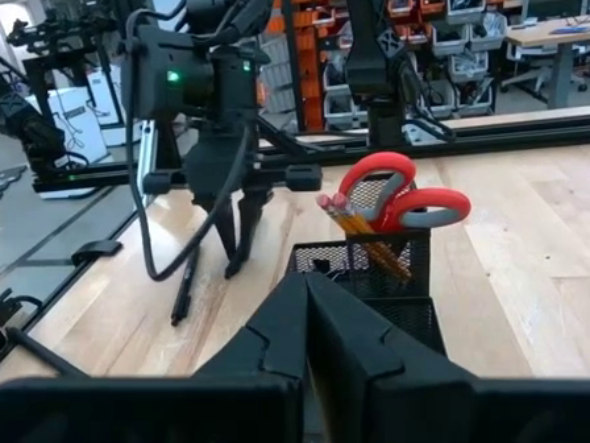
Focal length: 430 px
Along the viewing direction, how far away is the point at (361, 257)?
~31.1 centimeters
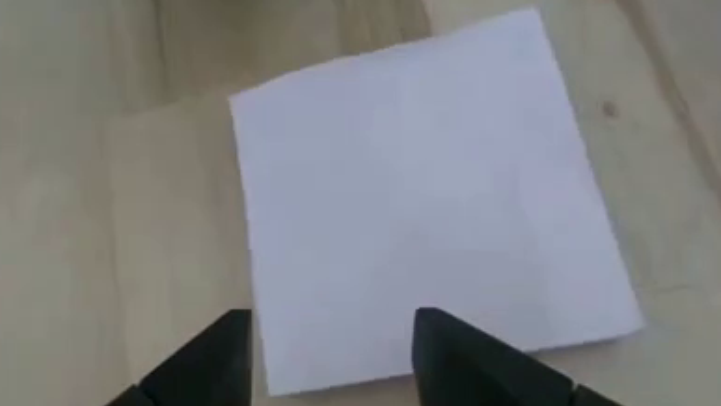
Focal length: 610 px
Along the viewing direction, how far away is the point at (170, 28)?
~17.1 centimeters
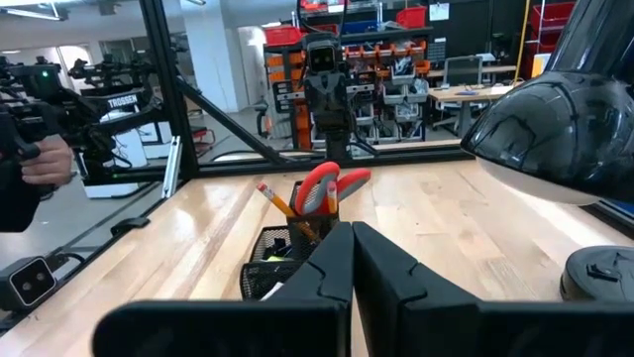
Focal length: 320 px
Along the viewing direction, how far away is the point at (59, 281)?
~41.1 centimeters
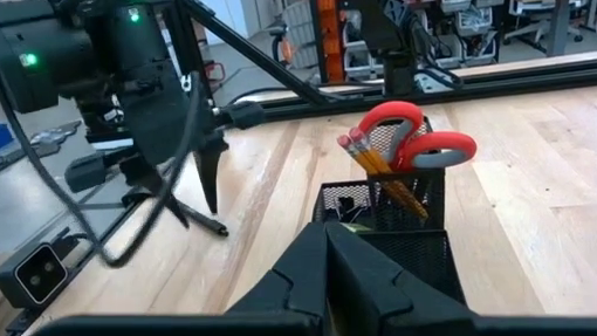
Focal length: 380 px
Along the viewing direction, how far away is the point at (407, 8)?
~58.2 centimeters
